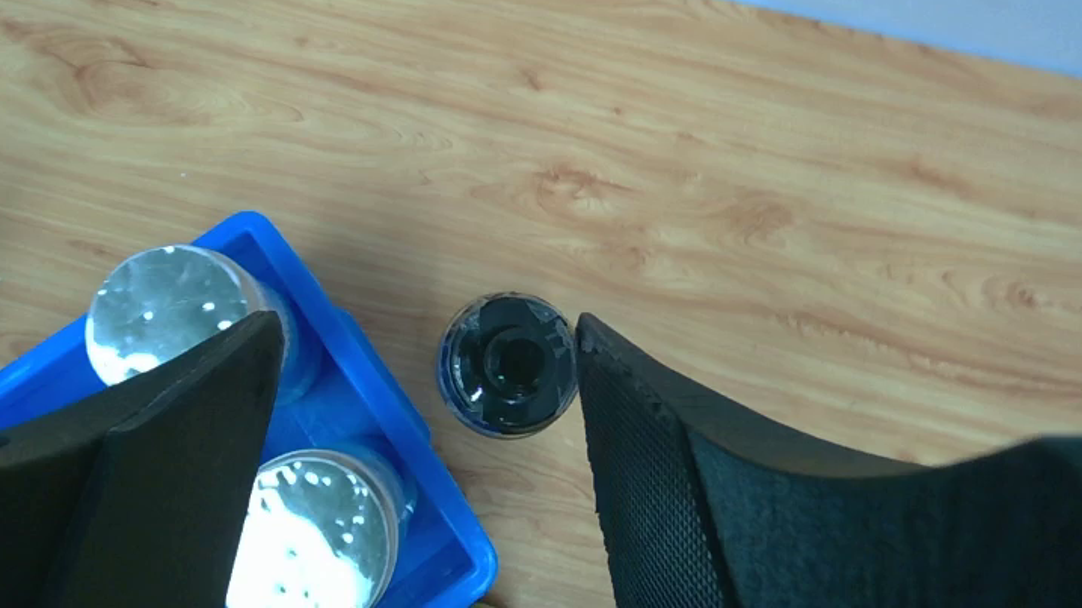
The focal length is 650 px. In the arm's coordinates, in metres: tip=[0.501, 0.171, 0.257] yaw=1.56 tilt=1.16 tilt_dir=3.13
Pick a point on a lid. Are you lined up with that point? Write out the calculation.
Lid: pixel (507, 359)
Spot straight below the gripper: (432, 378)
Offset right in the image: about 0.029 m
Offset up in the image: about 0.004 m
Image right, in the arm's axes = (cos(yaw), sin(yaw)) = (cos(1.56), sin(1.56)) = (0.011, 1.000)
Image up, in the arm's axes = (-sin(yaw), cos(yaw)) = (-1.000, 0.011)
Move = offset right * image right + offset up * image up = 0.029 * (0.011, 1.000) + 0.004 * (-1.000, 0.011) = (-0.004, 0.029) m
Target = tip + move = (0.501, 0.171) + (-0.004, 0.029) = (0.497, 0.200) m
Length of the move = sqrt((-0.004)^2 + 0.029^2) = 0.029 m
Lined up (within 0.02 m)? 0.029 >= 0.02, so no
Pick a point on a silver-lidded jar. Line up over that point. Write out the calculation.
Silver-lidded jar: pixel (178, 291)
Spot straight below the gripper: (432, 378)
Offset right in the image: about -0.086 m
Offset up in the image: about 0.023 m
Image right, in the arm's axes = (cos(yaw), sin(yaw)) = (cos(1.56), sin(1.56)) = (0.011, 1.000)
Image up, in the arm's axes = (-sin(yaw), cos(yaw)) = (-1.000, 0.011)
Move = offset right * image right + offset up * image up = -0.086 * (0.011, 1.000) + 0.023 * (-1.000, 0.011) = (-0.024, -0.086) m
Target = tip + move = (0.501, 0.171) + (-0.024, -0.086) = (0.477, 0.085) m
Length of the move = sqrt((-0.024)^2 + (-0.086)^2) = 0.089 m
Already lined up (within 0.02 m)? 0.089 >= 0.02, so no
